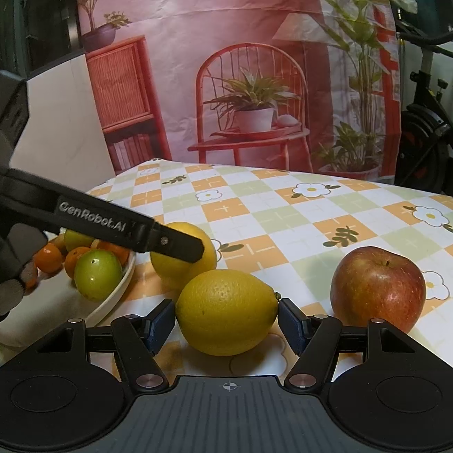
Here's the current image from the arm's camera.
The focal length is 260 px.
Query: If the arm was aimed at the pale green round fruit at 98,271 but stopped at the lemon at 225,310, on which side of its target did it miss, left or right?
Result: Right.
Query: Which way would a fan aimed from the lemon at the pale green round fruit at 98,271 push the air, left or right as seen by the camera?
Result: Left.
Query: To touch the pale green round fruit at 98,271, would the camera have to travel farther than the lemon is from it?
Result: Yes.
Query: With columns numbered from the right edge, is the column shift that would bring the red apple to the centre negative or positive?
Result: Positive.
